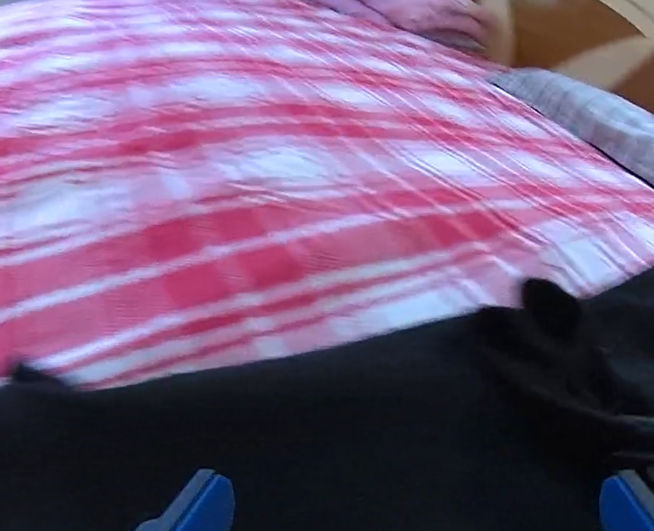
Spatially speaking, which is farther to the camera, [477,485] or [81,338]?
[81,338]

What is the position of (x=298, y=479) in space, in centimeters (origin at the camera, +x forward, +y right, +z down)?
(13.2, -1.1, 6.8)

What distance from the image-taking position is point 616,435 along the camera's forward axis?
14.3cm

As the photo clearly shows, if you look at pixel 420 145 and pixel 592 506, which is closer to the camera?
pixel 592 506

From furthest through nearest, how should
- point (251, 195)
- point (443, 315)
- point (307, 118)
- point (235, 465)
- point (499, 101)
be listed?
point (499, 101), point (307, 118), point (251, 195), point (443, 315), point (235, 465)

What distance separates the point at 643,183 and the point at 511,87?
0.351 meters

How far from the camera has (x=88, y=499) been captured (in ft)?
0.345

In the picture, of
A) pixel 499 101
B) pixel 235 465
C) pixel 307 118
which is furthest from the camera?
pixel 499 101

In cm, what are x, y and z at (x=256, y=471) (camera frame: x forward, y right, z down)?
(12.9, -2.5, 6.4)

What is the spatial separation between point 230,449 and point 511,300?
0.601 ft

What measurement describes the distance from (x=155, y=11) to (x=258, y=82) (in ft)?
1.772

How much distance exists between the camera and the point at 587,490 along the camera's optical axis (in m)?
0.148

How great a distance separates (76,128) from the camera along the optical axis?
0.992 feet

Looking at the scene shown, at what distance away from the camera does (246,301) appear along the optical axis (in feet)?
0.657

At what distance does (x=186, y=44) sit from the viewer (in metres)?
0.534

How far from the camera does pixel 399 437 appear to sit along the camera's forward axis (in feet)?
0.498

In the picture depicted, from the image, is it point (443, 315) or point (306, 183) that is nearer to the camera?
point (443, 315)

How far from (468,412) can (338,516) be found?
72 millimetres

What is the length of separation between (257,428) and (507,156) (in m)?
0.450

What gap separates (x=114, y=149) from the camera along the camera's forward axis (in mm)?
287

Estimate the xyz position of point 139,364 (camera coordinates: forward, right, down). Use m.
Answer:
(0.162, -0.076, 0.036)

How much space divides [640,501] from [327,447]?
0.102m

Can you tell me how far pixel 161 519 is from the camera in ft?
0.267
